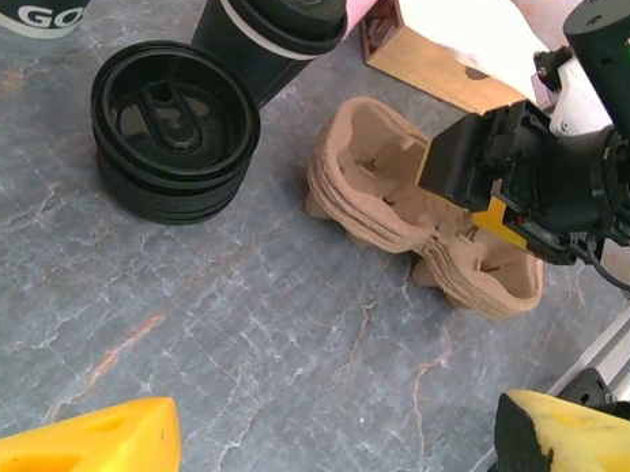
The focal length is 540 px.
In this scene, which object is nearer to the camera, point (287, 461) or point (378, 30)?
point (287, 461)

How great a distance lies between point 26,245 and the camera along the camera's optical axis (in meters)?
0.29

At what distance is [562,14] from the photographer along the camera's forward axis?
66.3 cm

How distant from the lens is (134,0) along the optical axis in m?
0.40

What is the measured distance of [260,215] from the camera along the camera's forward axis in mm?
385

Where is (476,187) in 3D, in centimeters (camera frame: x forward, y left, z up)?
(31.6, -9.7, 2.9)

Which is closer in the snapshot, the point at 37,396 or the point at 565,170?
the point at 37,396

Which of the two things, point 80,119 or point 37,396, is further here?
point 80,119

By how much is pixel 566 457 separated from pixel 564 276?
1.846ft

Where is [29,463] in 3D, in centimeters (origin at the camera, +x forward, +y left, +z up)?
(7.4, 3.9, -3.1)

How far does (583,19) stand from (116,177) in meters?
0.24

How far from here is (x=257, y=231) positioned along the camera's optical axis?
14.93 inches

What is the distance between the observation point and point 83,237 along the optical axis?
1.018ft

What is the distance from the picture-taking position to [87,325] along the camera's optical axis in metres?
0.29

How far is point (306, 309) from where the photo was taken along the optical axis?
375 mm

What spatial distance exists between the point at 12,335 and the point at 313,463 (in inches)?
7.32

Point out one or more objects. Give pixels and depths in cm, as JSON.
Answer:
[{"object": "takeout coffee", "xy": [276, 8], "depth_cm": 30.1}]
